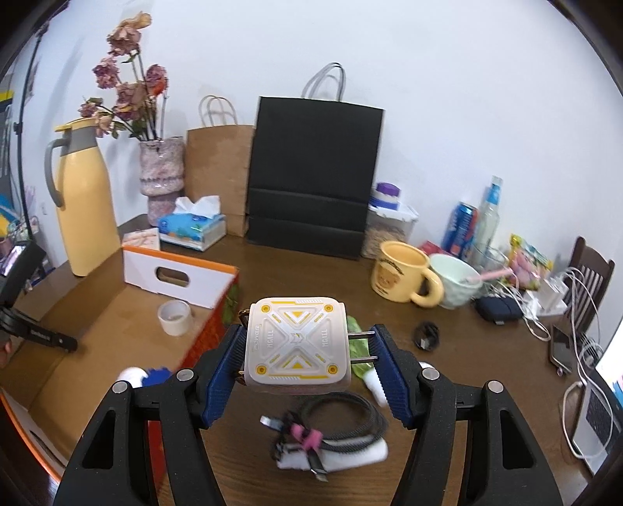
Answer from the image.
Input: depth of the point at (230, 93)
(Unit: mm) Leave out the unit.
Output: 458
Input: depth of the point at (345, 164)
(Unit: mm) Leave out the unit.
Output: 424
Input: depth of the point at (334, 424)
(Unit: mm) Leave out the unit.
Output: 200
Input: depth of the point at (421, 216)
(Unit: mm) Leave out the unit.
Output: 556
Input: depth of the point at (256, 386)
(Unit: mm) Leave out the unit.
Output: 83
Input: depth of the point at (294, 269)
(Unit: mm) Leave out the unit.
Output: 450
